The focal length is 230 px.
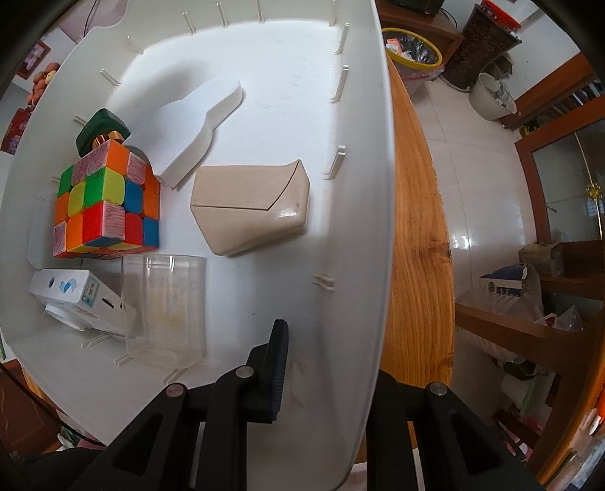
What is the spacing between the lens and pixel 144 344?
0.434ft

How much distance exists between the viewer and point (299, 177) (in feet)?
0.334

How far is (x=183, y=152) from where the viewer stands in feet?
0.378

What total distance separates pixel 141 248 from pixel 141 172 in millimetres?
50

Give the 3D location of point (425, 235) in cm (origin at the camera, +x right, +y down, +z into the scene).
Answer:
(8.0, -2.1, 14.2)

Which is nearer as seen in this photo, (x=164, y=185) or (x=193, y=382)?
(x=193, y=382)

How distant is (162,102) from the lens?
0.416 feet

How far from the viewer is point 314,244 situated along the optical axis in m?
0.135

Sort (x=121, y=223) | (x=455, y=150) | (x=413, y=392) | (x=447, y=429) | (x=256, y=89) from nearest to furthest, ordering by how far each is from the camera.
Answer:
1. (x=447, y=429)
2. (x=413, y=392)
3. (x=121, y=223)
4. (x=256, y=89)
5. (x=455, y=150)

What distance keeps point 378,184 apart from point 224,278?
110mm

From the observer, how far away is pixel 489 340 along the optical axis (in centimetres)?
45.7

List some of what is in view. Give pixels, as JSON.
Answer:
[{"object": "small white box", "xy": [72, 298]}]

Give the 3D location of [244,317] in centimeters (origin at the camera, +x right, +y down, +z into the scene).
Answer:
(-3.8, 3.2, 13.8)

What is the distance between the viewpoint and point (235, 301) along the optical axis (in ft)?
0.451

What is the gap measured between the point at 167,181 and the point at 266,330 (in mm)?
113

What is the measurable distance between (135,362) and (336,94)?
221 millimetres

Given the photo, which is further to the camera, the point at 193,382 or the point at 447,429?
the point at 193,382

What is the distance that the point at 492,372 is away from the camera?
2.652 feet
